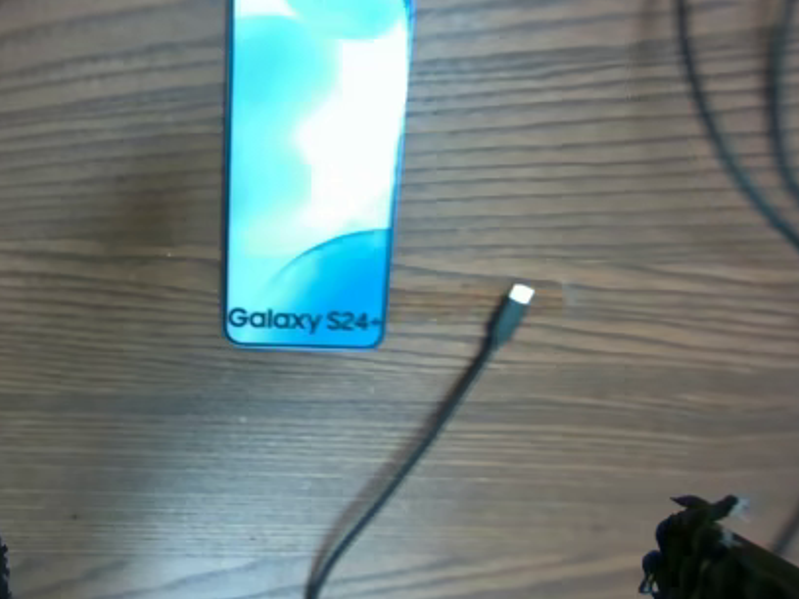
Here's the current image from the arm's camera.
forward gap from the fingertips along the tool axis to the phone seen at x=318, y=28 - 220 mm.
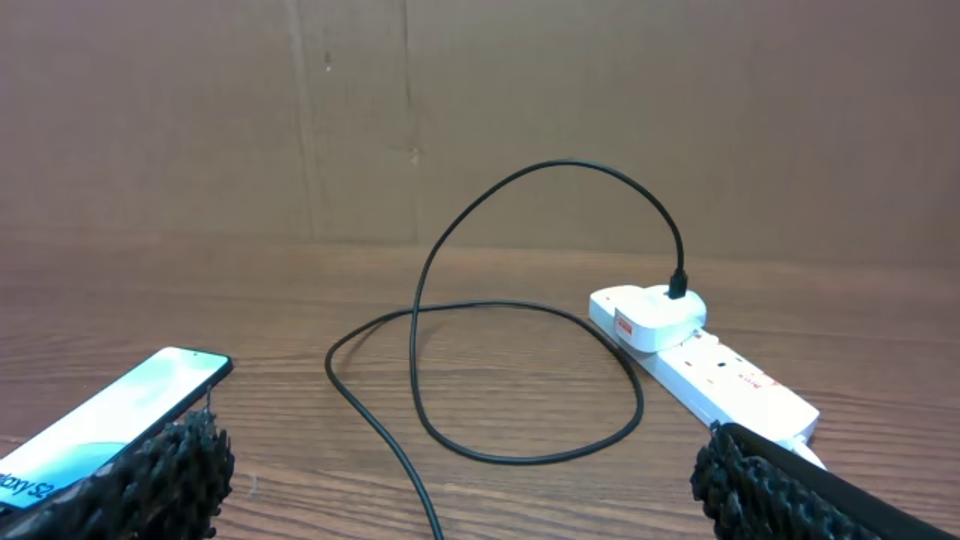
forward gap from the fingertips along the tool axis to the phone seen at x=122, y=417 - 203 mm.
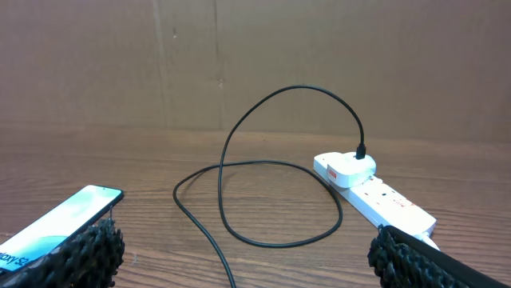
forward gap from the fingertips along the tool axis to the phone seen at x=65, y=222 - 203 mm.
